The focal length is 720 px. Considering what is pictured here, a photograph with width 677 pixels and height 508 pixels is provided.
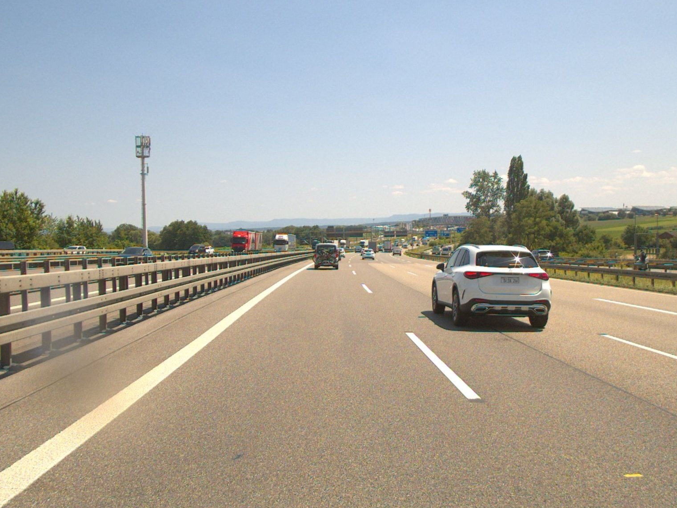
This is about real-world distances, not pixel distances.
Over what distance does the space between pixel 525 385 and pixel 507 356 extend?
7.48 feet

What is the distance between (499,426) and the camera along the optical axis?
21.0ft

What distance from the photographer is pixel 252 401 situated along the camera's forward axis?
24.2 ft

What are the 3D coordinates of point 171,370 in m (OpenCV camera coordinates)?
(-2.12, 1.41, 9.10)

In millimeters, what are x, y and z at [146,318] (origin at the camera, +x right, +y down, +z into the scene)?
(-4169, 1339, 15538)

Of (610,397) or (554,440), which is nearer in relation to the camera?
(554,440)

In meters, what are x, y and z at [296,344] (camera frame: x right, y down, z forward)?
(-0.68, 1.40, 11.67)

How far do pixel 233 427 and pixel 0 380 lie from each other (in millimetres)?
3604

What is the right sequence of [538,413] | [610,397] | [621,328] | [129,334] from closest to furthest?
[538,413]
[610,397]
[129,334]
[621,328]

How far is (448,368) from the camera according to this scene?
9459 mm

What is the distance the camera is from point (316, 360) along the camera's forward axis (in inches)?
396

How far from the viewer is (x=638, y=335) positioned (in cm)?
1354

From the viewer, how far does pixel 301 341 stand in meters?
12.0

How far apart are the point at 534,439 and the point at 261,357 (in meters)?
5.11

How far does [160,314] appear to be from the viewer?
16591mm

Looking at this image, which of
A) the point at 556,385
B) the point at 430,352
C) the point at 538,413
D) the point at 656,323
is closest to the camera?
the point at 538,413

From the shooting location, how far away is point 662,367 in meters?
9.82

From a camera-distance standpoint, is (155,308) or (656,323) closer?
(656,323)

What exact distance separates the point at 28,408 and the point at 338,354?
4.73m

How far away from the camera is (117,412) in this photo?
22.2 ft

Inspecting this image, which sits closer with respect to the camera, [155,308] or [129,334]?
[129,334]

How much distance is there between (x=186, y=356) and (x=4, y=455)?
5091 millimetres

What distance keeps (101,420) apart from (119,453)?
3.87ft
